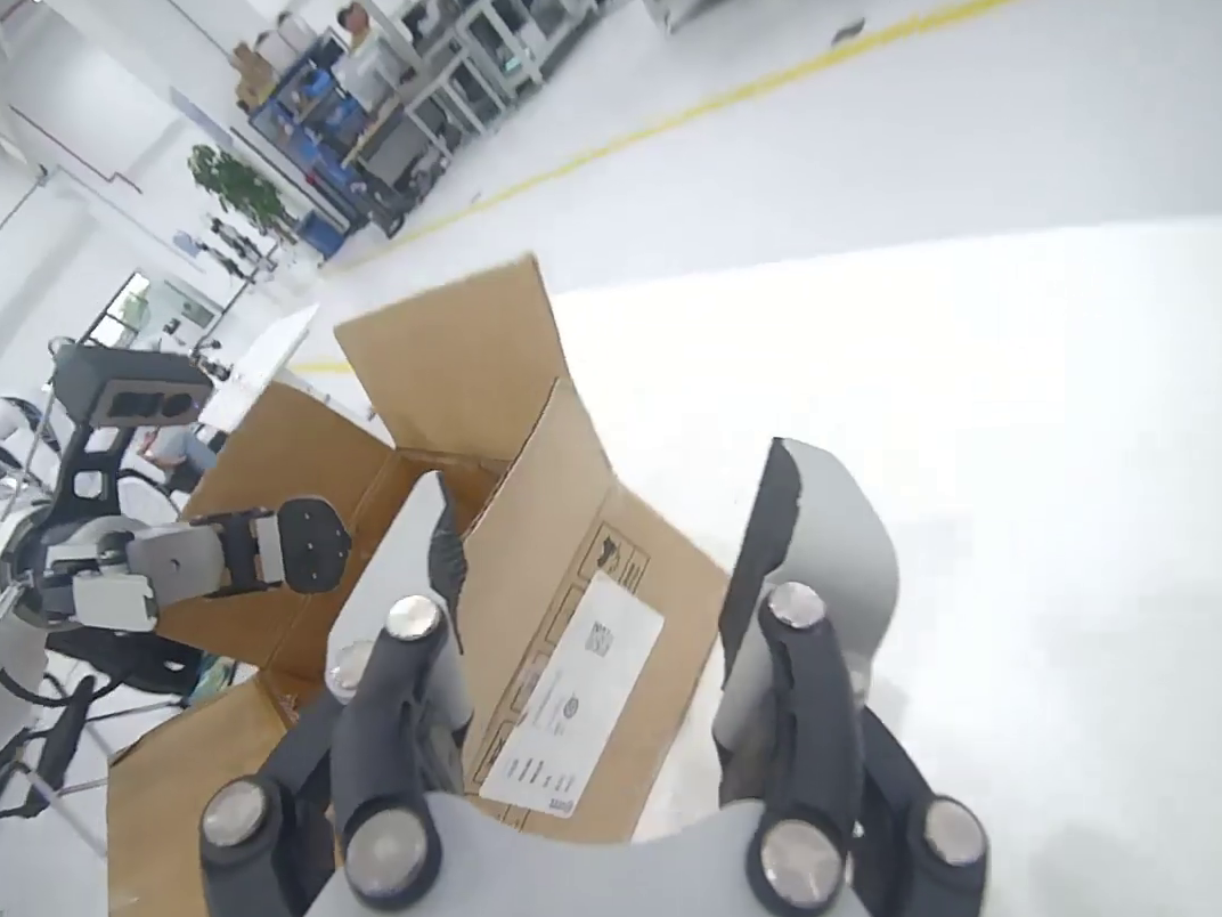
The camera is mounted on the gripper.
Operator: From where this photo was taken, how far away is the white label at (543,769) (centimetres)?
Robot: 27.0 centimetres
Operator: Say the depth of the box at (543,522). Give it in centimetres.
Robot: 24.1 centimetres
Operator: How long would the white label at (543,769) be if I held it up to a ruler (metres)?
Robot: 0.116 metres
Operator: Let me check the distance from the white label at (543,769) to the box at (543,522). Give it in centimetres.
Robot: 12.8 centimetres
